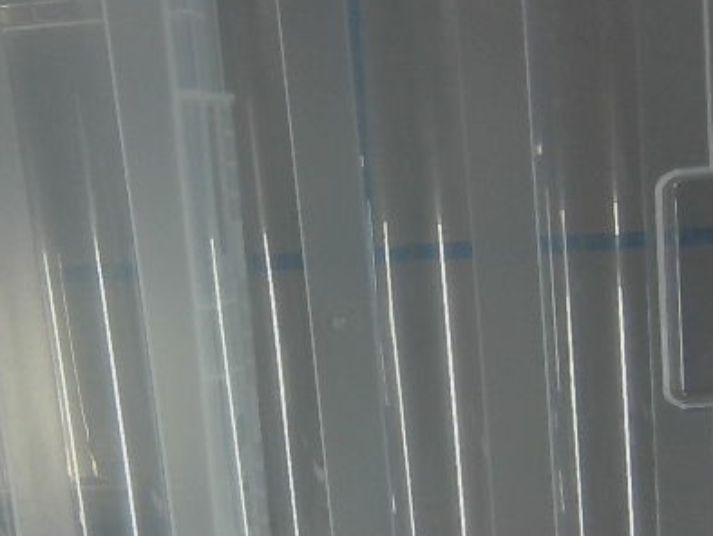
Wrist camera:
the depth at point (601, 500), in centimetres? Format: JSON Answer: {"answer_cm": 49.5}
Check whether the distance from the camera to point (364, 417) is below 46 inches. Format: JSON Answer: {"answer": true}
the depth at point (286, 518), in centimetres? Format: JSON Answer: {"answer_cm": 49.9}
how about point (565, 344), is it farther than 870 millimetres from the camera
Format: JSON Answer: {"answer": false}
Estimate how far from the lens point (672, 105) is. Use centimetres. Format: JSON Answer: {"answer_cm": 46.9}
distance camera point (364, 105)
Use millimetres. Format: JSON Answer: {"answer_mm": 471}
